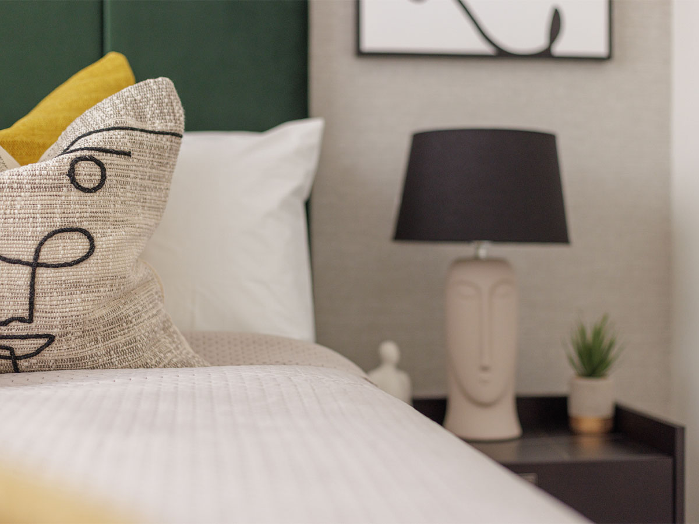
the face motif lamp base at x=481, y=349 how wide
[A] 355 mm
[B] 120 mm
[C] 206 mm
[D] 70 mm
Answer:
B
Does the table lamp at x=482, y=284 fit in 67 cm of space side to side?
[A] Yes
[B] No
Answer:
A
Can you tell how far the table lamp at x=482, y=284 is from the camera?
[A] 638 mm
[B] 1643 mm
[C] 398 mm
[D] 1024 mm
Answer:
B
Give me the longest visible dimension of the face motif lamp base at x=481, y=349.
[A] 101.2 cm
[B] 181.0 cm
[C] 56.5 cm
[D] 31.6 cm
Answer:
D
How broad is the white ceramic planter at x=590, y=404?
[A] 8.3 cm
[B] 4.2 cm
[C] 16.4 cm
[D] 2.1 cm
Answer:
A
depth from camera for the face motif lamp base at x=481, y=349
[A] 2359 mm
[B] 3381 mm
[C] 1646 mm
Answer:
C
